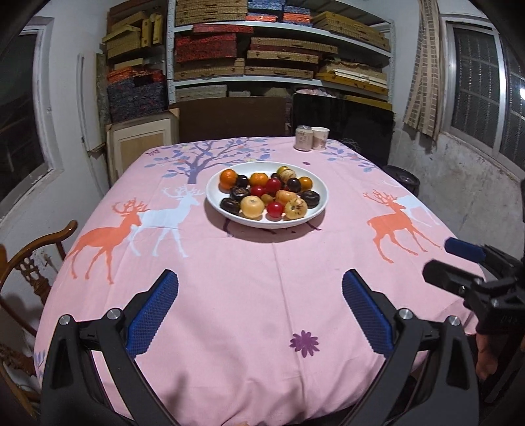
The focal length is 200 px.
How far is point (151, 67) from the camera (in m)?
1.405
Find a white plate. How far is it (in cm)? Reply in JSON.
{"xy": [320, 185], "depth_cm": 44.0}
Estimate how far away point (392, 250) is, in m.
0.315
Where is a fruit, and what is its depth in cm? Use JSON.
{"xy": [252, 206], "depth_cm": 35.8}
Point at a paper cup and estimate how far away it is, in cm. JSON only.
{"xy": [320, 132], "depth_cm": 69.5}
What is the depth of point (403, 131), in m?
1.395
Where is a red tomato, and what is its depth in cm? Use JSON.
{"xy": [274, 209], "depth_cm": 36.4}
